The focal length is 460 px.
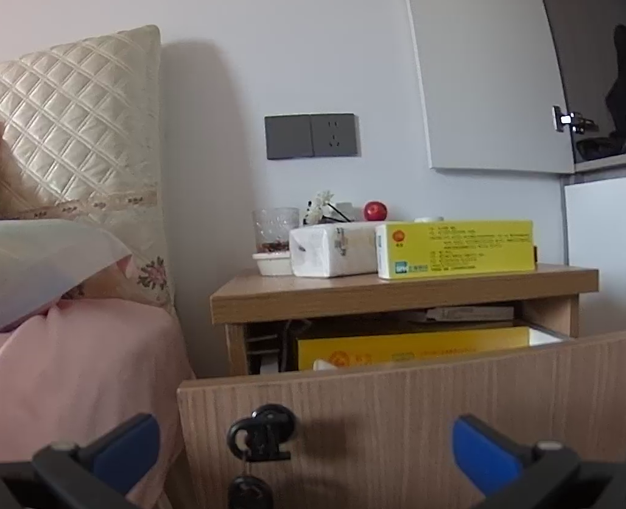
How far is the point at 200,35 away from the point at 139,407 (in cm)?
73.8

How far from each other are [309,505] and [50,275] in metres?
0.366

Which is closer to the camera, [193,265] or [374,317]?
[374,317]

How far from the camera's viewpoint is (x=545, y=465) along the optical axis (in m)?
0.077

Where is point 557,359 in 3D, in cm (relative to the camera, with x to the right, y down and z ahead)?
(14.9, 5.9, 23.9)

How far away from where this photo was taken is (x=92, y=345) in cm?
38.6

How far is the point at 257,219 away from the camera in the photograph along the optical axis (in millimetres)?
724

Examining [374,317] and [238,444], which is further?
[374,317]

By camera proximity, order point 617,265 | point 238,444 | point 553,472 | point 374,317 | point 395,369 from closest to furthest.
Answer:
point 553,472, point 238,444, point 395,369, point 374,317, point 617,265

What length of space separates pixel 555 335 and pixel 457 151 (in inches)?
20.23

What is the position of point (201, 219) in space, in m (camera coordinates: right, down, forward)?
(-0.209, -0.068, 0.831)

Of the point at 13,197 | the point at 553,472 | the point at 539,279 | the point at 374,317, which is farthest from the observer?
the point at 13,197

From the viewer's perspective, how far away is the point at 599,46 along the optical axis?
2.920 ft

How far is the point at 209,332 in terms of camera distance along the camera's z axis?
0.829 m

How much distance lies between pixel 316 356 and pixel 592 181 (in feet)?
2.578

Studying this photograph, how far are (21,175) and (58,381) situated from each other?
0.538 metres

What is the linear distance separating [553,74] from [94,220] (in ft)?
3.270

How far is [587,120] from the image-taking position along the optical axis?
34.99 inches

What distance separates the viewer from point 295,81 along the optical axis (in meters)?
0.850

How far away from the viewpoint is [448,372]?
23.4cm

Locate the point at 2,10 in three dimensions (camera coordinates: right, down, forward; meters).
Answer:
(-0.715, -0.606, 0.759)

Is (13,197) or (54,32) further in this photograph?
(54,32)

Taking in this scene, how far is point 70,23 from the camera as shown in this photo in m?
0.786
